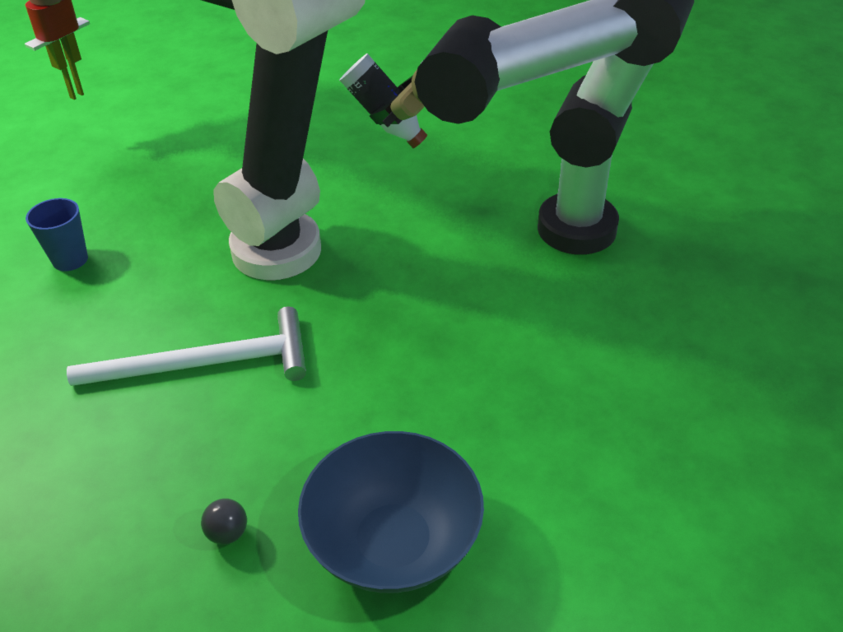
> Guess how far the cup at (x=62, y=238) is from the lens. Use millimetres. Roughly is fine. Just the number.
1215
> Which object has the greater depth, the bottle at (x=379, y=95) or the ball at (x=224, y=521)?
bottle
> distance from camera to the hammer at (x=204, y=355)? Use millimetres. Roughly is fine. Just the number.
1106
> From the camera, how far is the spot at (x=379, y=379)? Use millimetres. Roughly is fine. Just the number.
1101
